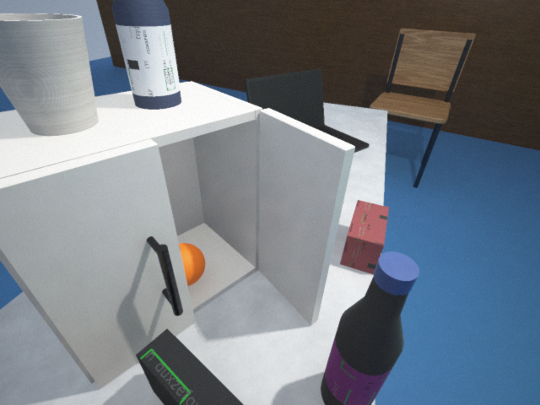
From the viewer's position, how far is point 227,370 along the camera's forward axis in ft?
1.235

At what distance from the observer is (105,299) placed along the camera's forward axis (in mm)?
300

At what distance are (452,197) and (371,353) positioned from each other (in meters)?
1.889

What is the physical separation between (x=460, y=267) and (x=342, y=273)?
112.9 centimetres

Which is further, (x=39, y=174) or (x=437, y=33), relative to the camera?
(x=437, y=33)

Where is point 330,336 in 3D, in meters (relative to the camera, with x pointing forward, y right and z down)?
(0.419, 0.087, 0.194)

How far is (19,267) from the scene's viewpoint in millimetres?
230

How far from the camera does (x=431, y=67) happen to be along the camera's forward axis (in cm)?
185.7

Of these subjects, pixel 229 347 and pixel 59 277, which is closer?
pixel 59 277

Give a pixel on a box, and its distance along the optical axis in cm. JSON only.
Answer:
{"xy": [365, 237], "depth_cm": 48.6}

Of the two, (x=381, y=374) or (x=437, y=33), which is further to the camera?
(x=437, y=33)

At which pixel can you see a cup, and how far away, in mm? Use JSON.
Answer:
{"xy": [47, 72], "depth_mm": 236}

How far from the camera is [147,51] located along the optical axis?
30.1cm

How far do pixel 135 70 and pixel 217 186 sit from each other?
22.1 cm

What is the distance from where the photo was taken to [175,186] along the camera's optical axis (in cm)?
51.0

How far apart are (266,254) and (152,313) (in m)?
0.185

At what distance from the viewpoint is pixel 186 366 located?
0.962ft

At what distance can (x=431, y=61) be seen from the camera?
1.839 meters

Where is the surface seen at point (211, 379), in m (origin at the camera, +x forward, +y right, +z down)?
(0.284, -0.058, 0.174)

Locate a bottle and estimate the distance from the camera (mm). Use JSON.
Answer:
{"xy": [369, 335], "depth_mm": 250}
